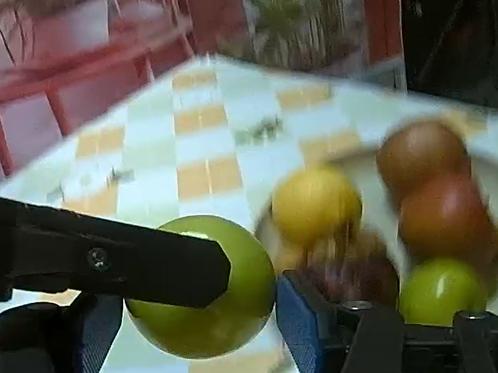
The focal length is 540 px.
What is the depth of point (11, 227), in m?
0.079
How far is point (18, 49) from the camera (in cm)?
90.5
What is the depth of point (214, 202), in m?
0.427
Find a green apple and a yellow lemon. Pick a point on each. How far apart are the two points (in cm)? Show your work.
Green apple: at (217, 329), depth ≈ 13.0 cm
Yellow lemon: at (316, 200), depth ≈ 31.3 cm
Gap across the image ≈ 6.8 cm
Depth gap = 31.3 - 13.0 = 18.3 cm
Total distance = sqrt(gap across the image^2 + depth gap^2) = sqrt(6.8^2 + 18.3^2) = 19.5 cm
